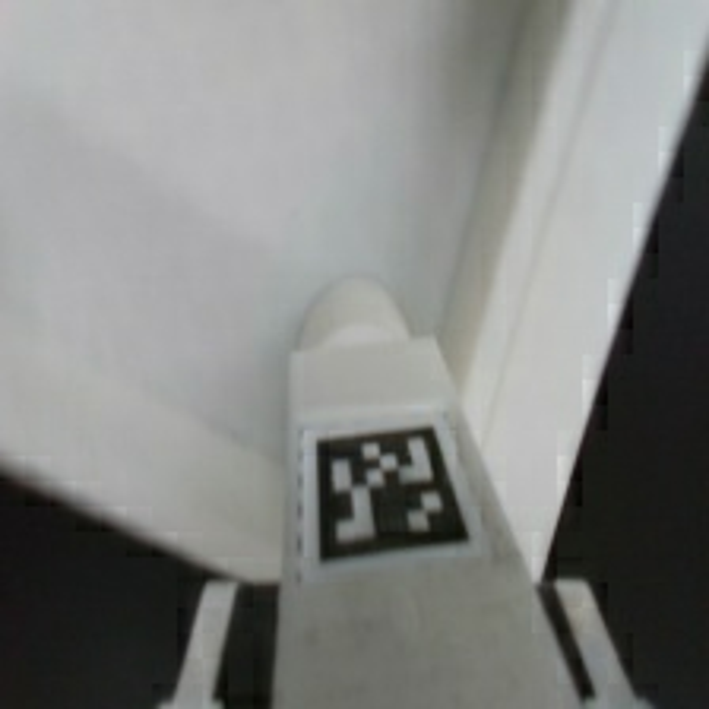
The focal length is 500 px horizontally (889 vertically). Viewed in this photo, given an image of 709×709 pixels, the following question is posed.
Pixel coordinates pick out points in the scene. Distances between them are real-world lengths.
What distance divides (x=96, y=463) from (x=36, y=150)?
4.7 centimetres

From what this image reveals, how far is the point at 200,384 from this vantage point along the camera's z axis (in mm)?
135

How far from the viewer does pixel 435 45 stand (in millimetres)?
122

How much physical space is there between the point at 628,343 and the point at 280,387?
96 millimetres

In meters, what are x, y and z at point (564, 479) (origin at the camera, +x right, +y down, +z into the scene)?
(0.047, 0.017, 0.114)

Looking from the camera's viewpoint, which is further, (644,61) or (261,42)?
(261,42)

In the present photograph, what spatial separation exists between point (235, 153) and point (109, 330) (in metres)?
0.043

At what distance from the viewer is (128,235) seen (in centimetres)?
12.7

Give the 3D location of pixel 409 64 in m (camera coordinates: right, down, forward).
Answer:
(0.012, -0.039, 0.123)

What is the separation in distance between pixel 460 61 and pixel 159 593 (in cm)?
11.8

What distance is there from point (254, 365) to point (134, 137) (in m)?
0.043

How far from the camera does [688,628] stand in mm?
157

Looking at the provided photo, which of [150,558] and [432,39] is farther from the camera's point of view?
[150,558]

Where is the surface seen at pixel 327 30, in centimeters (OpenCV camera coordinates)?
(-0.8, -4.3, 12.0)

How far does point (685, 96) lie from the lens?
100mm

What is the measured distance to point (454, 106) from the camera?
12.5cm

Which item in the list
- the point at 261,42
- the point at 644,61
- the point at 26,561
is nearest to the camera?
the point at 644,61

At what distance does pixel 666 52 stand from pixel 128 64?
0.386 ft

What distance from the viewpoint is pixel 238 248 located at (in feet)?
0.422

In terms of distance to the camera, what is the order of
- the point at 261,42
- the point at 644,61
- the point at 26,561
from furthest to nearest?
the point at 26,561
the point at 261,42
the point at 644,61

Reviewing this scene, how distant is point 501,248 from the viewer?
106 millimetres

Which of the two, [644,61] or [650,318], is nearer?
[644,61]

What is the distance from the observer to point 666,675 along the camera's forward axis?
15.9 centimetres
